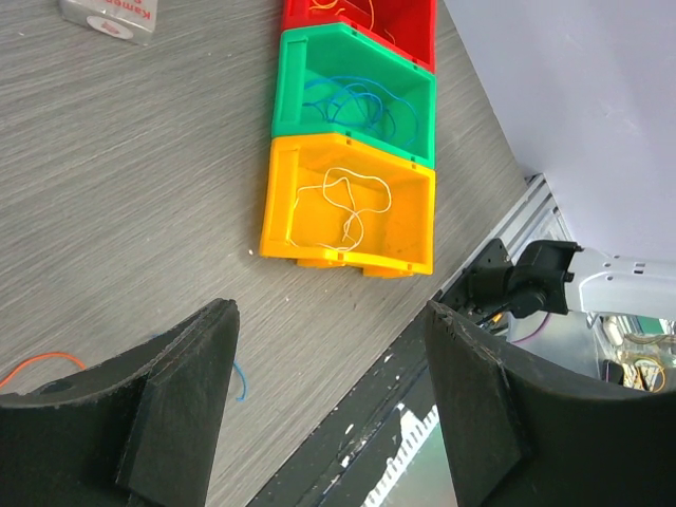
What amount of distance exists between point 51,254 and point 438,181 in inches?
18.61

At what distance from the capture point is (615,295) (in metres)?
0.44

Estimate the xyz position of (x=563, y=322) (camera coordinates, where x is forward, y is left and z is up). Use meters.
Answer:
(0.743, -0.405, -0.121)

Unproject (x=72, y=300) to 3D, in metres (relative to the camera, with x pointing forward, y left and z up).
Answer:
(0.322, 0.209, -0.035)

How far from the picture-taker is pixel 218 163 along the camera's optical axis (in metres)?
0.41

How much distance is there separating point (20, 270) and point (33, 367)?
2.83 inches

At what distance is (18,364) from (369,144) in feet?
1.13

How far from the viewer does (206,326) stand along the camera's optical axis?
11.3 cm

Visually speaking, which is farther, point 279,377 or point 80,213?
point 279,377

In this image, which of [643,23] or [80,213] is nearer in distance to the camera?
[80,213]

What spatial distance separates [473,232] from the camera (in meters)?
0.63

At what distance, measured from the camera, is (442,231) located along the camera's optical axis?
58.8cm

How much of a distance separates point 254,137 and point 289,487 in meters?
0.36

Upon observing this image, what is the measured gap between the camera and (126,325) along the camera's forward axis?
0.34m

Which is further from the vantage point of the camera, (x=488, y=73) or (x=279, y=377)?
(x=488, y=73)

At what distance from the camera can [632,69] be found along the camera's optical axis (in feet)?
1.94

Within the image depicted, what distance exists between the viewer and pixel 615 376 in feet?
2.67
